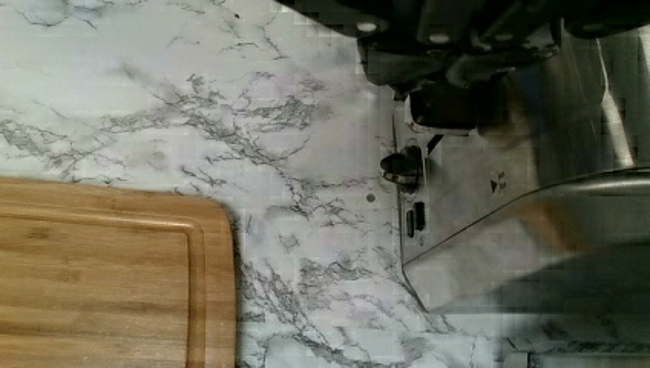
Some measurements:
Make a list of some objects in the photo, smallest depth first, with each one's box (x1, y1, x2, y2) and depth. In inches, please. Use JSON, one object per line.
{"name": "stainless steel toaster", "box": [391, 28, 650, 313], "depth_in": 6.5}
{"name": "wooden cutting board", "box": [0, 179, 236, 368], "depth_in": 10.4}

